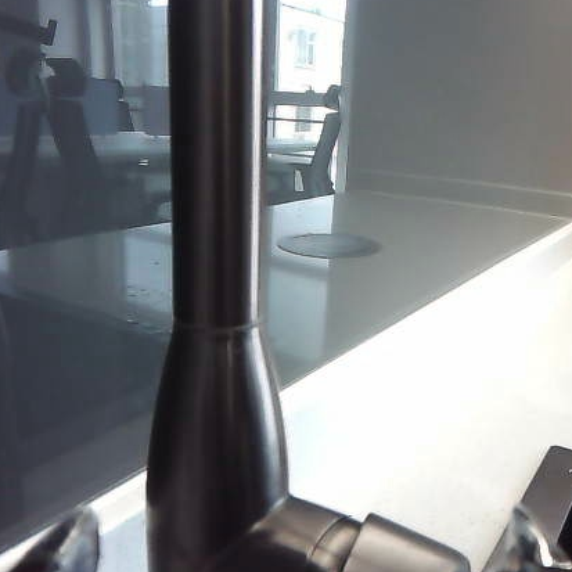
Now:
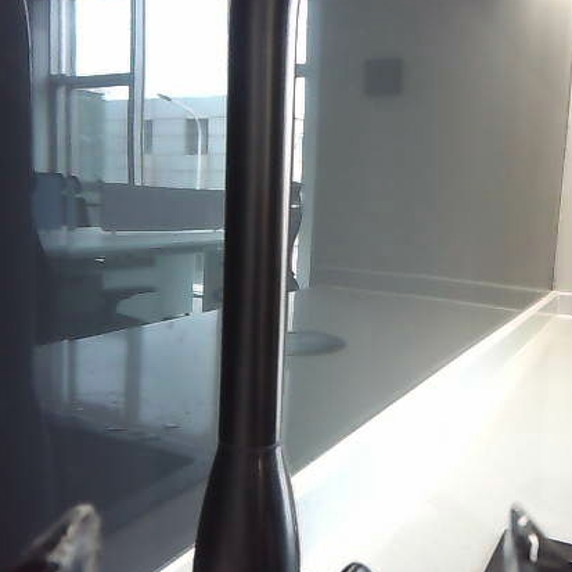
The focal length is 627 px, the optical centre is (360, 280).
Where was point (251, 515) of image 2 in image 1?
[217, 415]
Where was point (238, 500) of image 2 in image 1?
[200, 394]
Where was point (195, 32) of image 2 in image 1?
out of view
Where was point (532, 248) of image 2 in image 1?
out of view
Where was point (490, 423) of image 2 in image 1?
[537, 332]
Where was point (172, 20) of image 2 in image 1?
out of view
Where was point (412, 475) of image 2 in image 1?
[446, 384]
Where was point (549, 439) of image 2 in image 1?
out of view
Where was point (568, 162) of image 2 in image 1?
out of view
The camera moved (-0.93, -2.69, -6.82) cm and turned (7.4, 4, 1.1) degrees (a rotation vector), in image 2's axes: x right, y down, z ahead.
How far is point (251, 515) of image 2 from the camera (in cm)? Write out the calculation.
In image 1: (217, 415)
Lens distortion: small
Corrected for the turn = (217, 415) rotated by (-7.4, -4, -1.1) degrees = (167, 510)
Parallax in x = 167 - 251 = -84 px
Pixels from centre = 167 - 360 = -193 px
Depth = (focal length * move right - pixels from centre * move ahead) / parallax = (627 * (-0.93) - (-193) * (-6.82)) / (-84) = (-583.11 - 1316.26) / (-84) = -1899.37 / (-84) = 22.6 cm
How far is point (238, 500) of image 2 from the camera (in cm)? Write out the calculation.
In image 1: (200, 394)
Lens distortion: small
Corrected for the turn = (200, 394) rotated by (-7.4, -4, -1.1) degrees = (149, 487)
Parallax in x = 149 - 238 = -89 px
Pixels from centre = 149 - 360 = -211 px
Depth = (focal length * move right - pixels from centre * move ahead) / parallax = (627 * (-0.93) - (-211) * (-6.82)) / (-89) = (-583.11 - 1439.02) / (-89) = -2022.13 / (-89) = 22.7 cm
